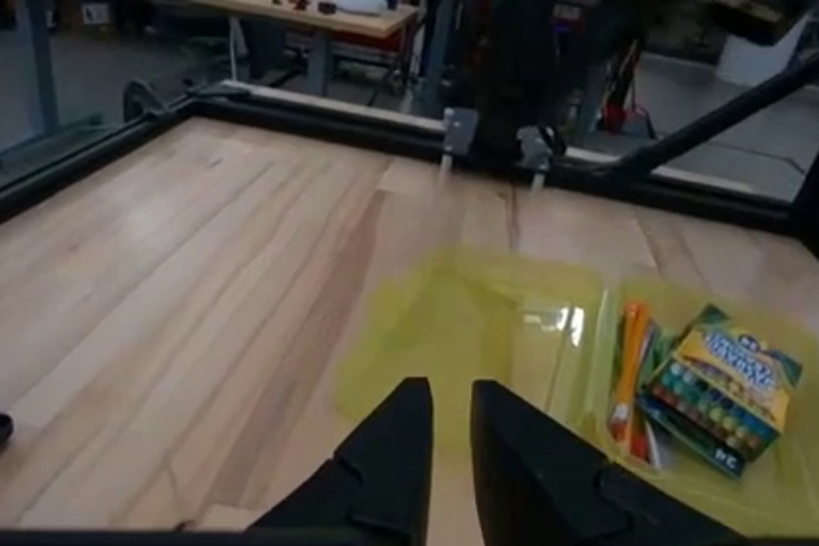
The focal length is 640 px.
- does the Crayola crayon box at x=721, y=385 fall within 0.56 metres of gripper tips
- yes
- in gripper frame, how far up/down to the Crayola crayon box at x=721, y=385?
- down by 0.117 metres
